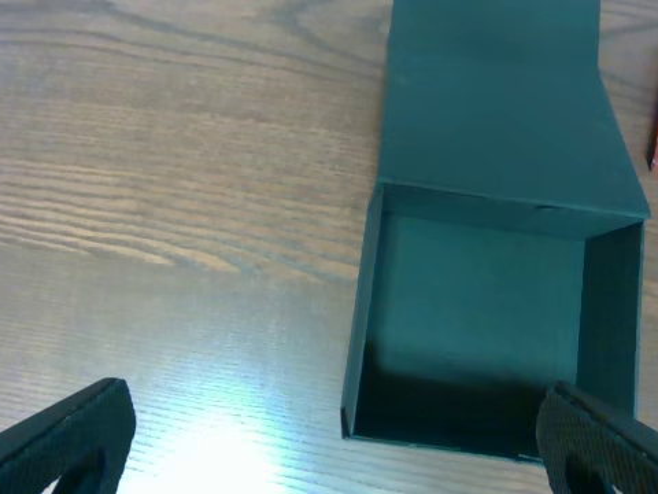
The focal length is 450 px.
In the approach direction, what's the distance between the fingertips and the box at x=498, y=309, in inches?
10in
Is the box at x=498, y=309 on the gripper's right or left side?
right
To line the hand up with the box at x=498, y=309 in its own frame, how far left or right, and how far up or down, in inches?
right: 6in and down: 6in
